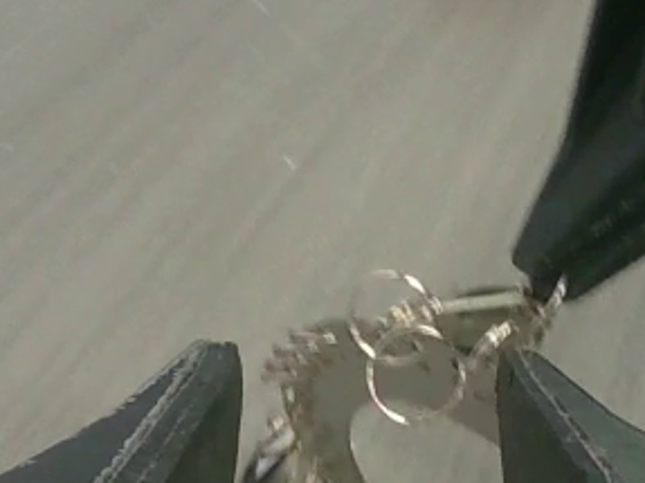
Okay, how far behind the surface at (351, 245) does the surface at (264, 37) sit?
A. 13.5 cm
B. 28.1 cm

A. 13.5 cm

If I'm looking through this camera, how far away is the surface at (198, 12)?
A. 83.0 cm
B. 57.5 cm

B. 57.5 cm

Quick one: depth of the surface at (55, 347)?
A. 26.7 cm
B. 38.1 cm
C. 77.5 cm
D. 54.3 cm

B. 38.1 cm

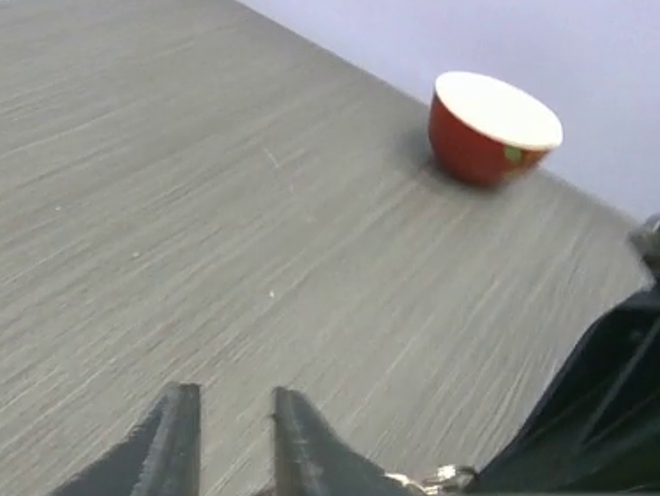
Okay, how far behind the surface at (627, 445) does the surface at (99, 375) sit?
A. 11.0 cm
B. 6.3 cm
C. 19.0 cm

C. 19.0 cm

If I'm looking through this camera, how far away is the surface at (27, 187)?
A. 73.7 cm
B. 45.2 cm

B. 45.2 cm

Quick one: depth of the surface at (219, 15)?
A. 162.4 cm
B. 37.1 cm
C. 77.6 cm

C. 77.6 cm

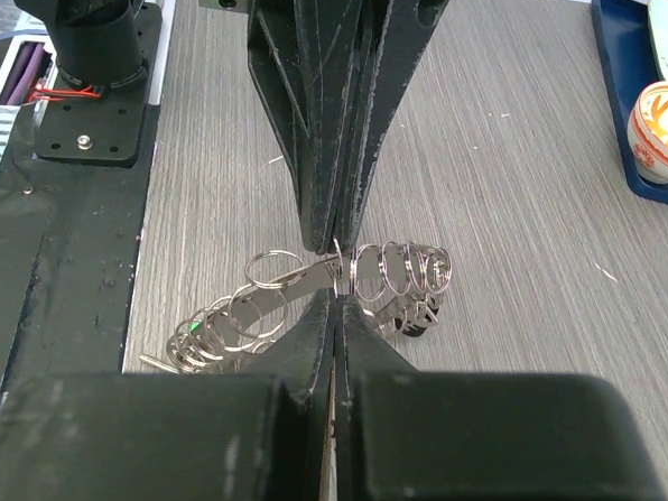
If I'm looking through this camera, how far away is the surface at (280, 166)?
A. 18.1 cm
B. 36.1 cm
C. 4.5 cm
D. 9.1 cm

B. 36.1 cm

Quick one: depth of the surface at (383, 360)?
A. 1.7 cm
B. 2.9 cm
C. 5.1 cm
D. 8.8 cm

D. 8.8 cm

